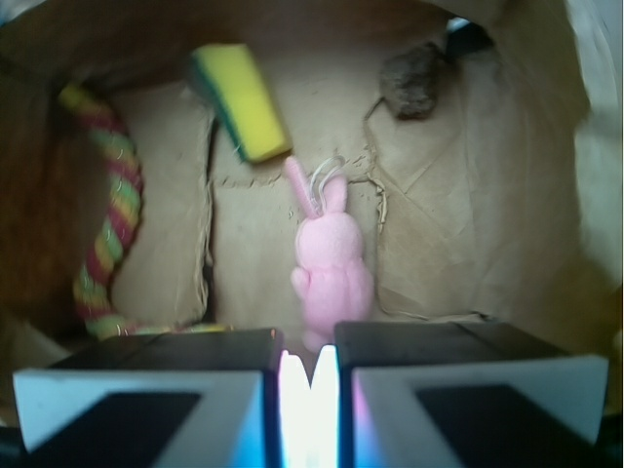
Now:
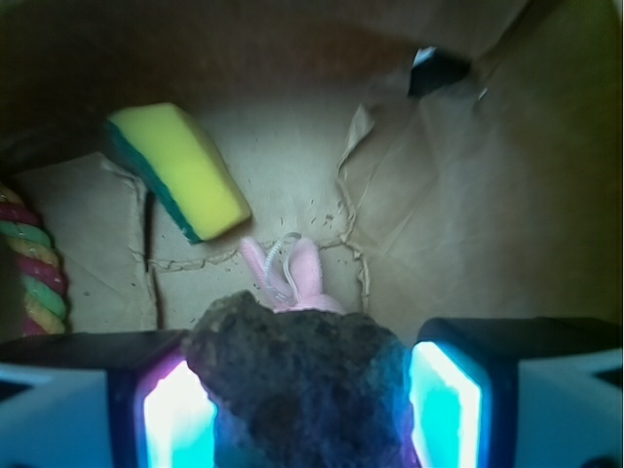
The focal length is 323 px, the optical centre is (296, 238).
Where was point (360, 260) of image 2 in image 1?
[381, 195]
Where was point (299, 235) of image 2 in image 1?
[332, 169]
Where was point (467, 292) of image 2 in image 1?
[469, 235]
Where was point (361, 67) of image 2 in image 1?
[403, 30]
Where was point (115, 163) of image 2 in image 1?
[191, 94]
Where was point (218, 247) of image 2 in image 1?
[266, 170]
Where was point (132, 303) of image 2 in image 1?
[191, 207]
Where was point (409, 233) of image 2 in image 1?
[426, 178]
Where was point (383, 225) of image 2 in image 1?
[404, 169]
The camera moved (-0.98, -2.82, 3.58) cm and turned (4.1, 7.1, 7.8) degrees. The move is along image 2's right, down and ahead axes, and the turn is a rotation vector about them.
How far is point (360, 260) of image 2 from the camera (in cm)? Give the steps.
Same point in image 1: (381, 195)
Lens distortion: small
Without the rotation = (381, 195) rotated by (-4.1, -7.1, -7.8) degrees = (334, 211)
Parallax in y = 211 - 260 = -49 px
Pixels from centre = 211 - 238 = -27 px
Depth = (focal length · move down - pixels from centre · move ahead) / parallax = (323 · (-2.82) - (-27) · 3.58) / (-49) = (-910.86 - (-96.66)) / (-49) = -814.2 / (-49) = 16.6 cm
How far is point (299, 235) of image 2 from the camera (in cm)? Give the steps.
Same point in image 1: (332, 169)
Lens distortion: small
Without the rotation = (332, 169) rotated by (-4.1, -7.1, -7.8) degrees = (284, 192)
Parallax in y = 192 - 235 = -43 px
Pixels from centre = 192 - 238 = -46 px
Depth = (focal length · move down - pixels from centre · move ahead) / parallax = (323 · (-2.82) - (-46) · 3.58) / (-43) = (-910.86 - (-164.68)) / (-43) = -746.18 / (-43) = 17.4 cm
